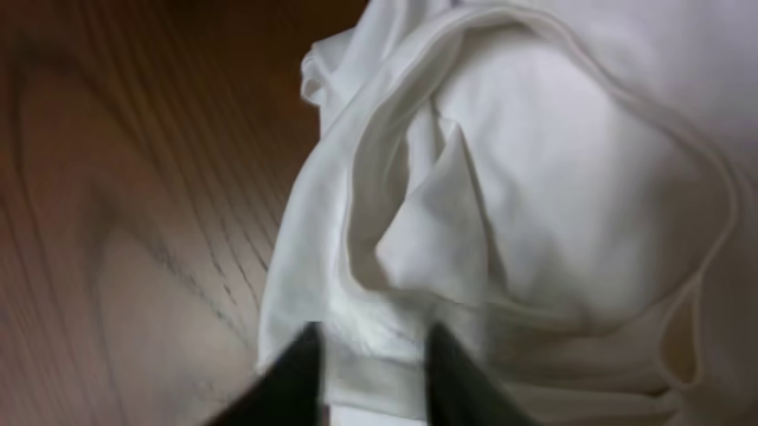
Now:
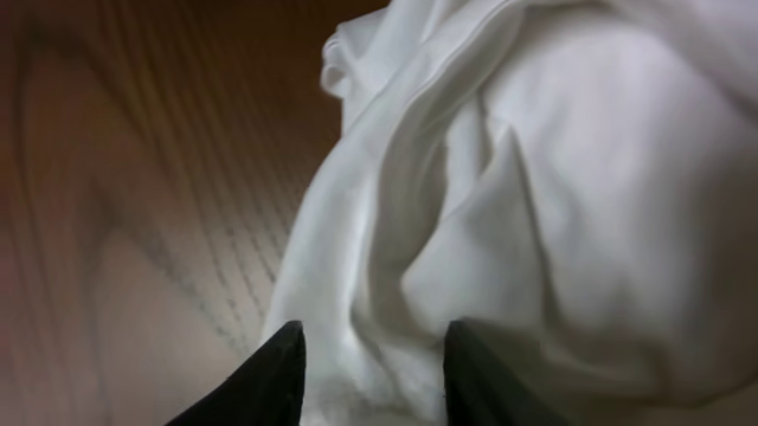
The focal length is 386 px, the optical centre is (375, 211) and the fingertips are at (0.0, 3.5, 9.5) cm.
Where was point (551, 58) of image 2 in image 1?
[486, 70]
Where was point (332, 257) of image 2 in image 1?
[317, 236]
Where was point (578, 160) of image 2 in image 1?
[512, 149]
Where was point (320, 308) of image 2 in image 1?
[310, 280]
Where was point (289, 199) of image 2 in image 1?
[275, 193]
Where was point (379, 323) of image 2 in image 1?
[358, 288]
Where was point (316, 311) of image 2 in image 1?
[307, 283]
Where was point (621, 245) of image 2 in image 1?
[548, 214]
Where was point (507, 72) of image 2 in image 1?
[453, 82]
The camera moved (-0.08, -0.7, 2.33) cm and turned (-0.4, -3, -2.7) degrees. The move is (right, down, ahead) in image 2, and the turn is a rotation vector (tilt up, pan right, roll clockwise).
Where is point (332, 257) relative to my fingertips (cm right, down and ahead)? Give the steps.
Match in image 1: (317, 236)
Lens distortion: small
Corrected for the turn = (317, 236) rotated by (0.4, 3, 2.7) degrees = (336, 231)
Disparity in y = 231 - 257 = -26 px
Pixels from centre = 231 - 211 = 20 px
Depth = (focal length * move down - pixels from centre * move ahead) / disparity = (386 * (-0.7) - 20 * 2.33) / (-26) = (-270.2 - 46.6) / (-26) = -316.8 / (-26) = 12.2 cm
Right of the camera = (x - centre x) * depth / focal length = (332 - 375) * 12.2 / 386 = -1.4 cm
Down from the camera = (y - centre y) * depth / focal length = (257 - 211) * 12.2 / 386 = 1.5 cm
From the fingertips = (right, down, depth) - fingertips = (-1.4, 1.5, 12.2) - (0.0, 3.5, 9.5) = (-1.4, -2.0, 2.7) cm
Between the fingers? no
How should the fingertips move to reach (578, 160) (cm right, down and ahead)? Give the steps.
Match in image 1: (512, 149)
Lens distortion: small
Corrected for the turn = (512, 149) rotated by (0.4, 3, 2.7) degrees = (538, 152)
Disparity in x = 538 - 578 = -40 px
Pixels from centre = 538 - 375 = 163 px
Depth = (focal length * move right - pixels from centre * move ahead) / disparity = (386 * (-0.08) - 163 * 2.33) / (-40) = (-30.88 - 379.79) / (-40) = -410.67 / (-40) = 10.3 cm
Right of the camera = (x - centre x) * depth / focal length = (578 - 375) * 10.3 / 386 = 5.4 cm
Down from the camera = (y - centre y) * depth / focal length = (160 - 211) * 10.3 / 386 = -1.4 cm
From the fingertips = (right, down, depth) - fingertips = (5.4, -1.4, 10.3) - (0.0, 3.5, 9.5) = (5.4, -4.9, 0.8) cm
Between the fingers? no
